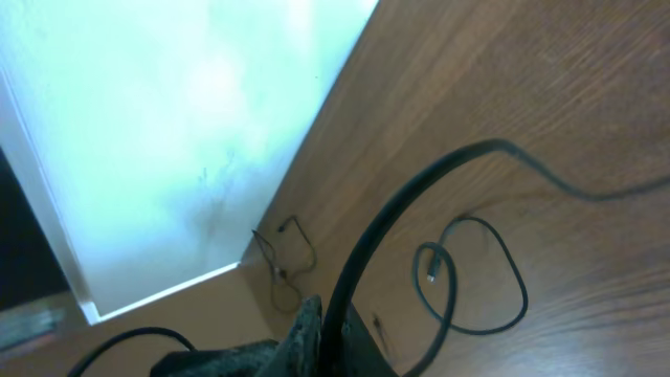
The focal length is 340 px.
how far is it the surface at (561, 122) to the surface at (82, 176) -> ~0.518 m
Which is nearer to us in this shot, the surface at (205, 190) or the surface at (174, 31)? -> the surface at (174, 31)
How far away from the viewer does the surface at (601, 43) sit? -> ~0.263 m
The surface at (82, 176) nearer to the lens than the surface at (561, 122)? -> nope
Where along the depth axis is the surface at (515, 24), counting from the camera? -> ~0.305 m
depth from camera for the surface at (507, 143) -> ~0.335 m
